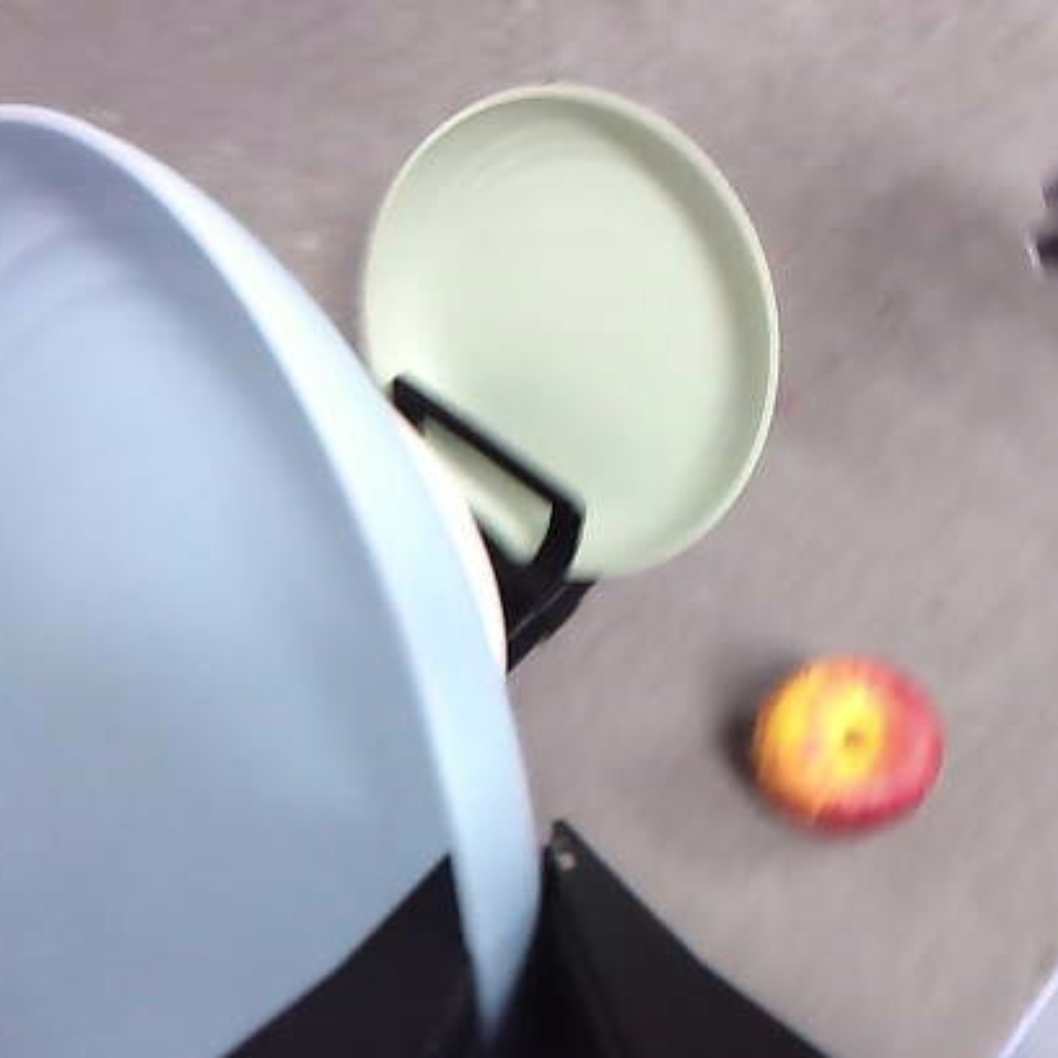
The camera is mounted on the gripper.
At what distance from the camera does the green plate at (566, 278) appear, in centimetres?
~50 cm
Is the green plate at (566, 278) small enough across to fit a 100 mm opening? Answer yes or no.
No
